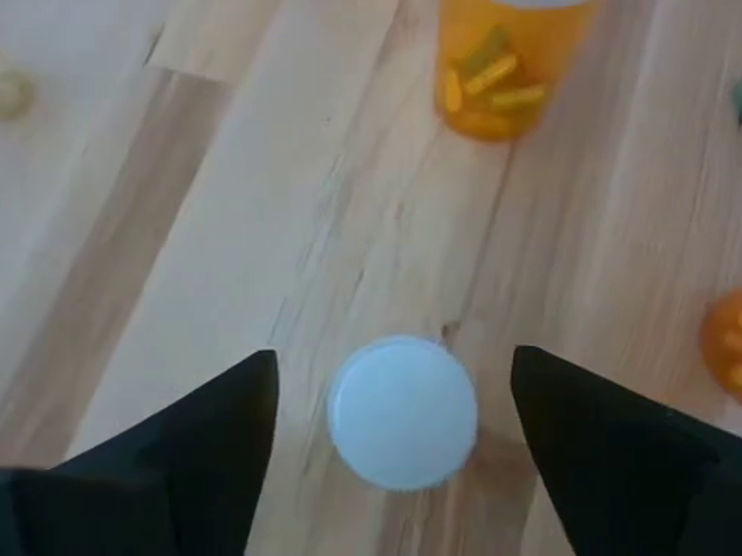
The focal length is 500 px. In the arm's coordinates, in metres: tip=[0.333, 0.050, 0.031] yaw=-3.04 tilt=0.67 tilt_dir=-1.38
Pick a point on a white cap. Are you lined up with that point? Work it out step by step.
White cap: pixel (401, 396)
Spot straight below the gripper: (392, 370)
Gap right in the picture ≈ 0.001 m
Gap up in the picture ≈ -0.007 m
Picture right, in the arm's axes = (cos(yaw), sin(yaw)) = (cos(-3.04), sin(-3.04)) = (-0.995, -0.101)
Picture up, in the arm's axes = (-sin(yaw), cos(yaw)) = (0.101, -0.995)
Move = gap right · picture right + gap up · picture up = 0.001 · (-0.995, -0.101) + (-0.007) · (0.101, -0.995) = (-0.002, 0.007) m
New position = tip + move = (0.333, 0.050) + (-0.002, 0.007) = (0.331, 0.057) m
Distance to move = √((-0.002)² + 0.007²) = 0.007 m
Lined up (within 0.02 m)? 0.007 < 0.02, so yes
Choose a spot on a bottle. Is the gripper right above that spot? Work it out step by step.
Bottle: pixel (507, 39)
Spot straight below the gripper: (392, 370)
Gap right in the picture ≈ 0.030 m
Gap up in the picture ≈ 0.079 m
Picture right, in the arm's axes = (cos(yaw), sin(yaw)) = (cos(-3.04), sin(-3.04)) = (-0.995, -0.101)
Picture up, in the arm's axes = (-sin(yaw), cos(yaw)) = (0.101, -0.995)
Move = gap right · picture right + gap up · picture up = 0.030 · (-0.995, -0.101) + 0.079 · (0.101, -0.995) = (-0.022, -0.082) m
New position = tip + move = (0.333, 0.050) + (-0.022, -0.082) = (0.311, -0.032) m
Distance to move = √((-0.022)² + (-0.082)²) = 0.085 m
Lined up (within 0.02 m)? 0.085 ≥ 0.02, so no
